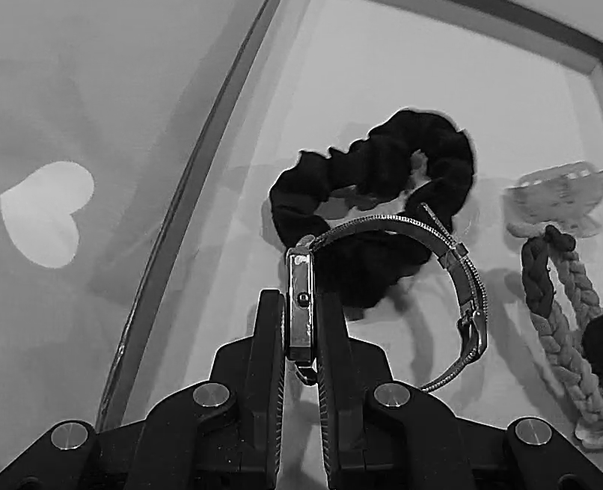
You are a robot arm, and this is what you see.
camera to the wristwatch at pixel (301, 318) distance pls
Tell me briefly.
Around 4.8 in.
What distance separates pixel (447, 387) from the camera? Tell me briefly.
Around 5.9 in.
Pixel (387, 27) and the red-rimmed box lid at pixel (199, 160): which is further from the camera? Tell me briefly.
Pixel (387, 27), by depth.
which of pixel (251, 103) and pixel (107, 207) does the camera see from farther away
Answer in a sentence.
Pixel (251, 103) is more distant.
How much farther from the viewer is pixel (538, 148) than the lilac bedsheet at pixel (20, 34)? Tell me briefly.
1.6 in farther.
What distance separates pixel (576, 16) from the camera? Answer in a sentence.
The camera is 10.4 in from pixel (576, 16).
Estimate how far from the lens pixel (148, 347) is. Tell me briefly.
About 5.5 in.
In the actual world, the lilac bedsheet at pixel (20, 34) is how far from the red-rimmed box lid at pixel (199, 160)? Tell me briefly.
Straight line: 4.7 in.
